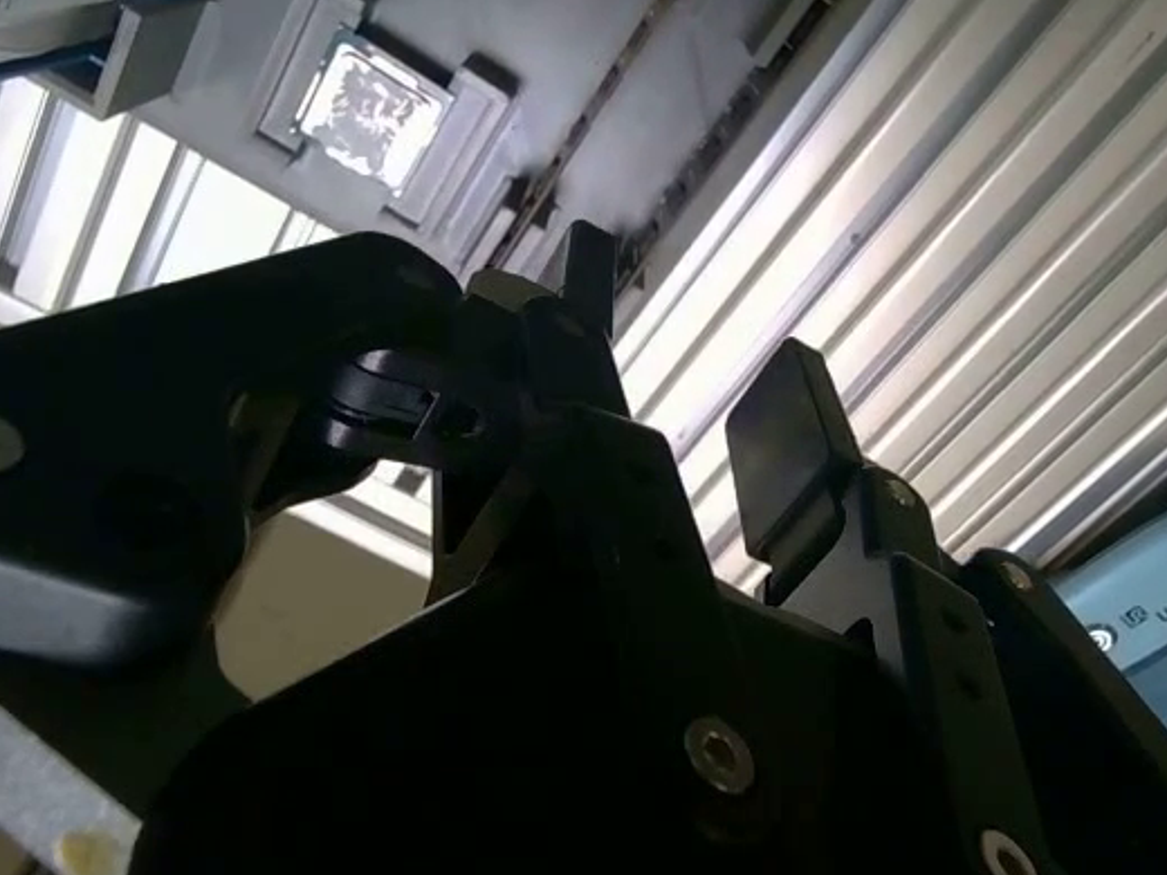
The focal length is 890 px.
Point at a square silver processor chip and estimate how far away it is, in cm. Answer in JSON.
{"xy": [373, 113], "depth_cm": 25.9}
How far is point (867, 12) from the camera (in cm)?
26.3
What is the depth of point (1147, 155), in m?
0.28
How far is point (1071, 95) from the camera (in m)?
0.27
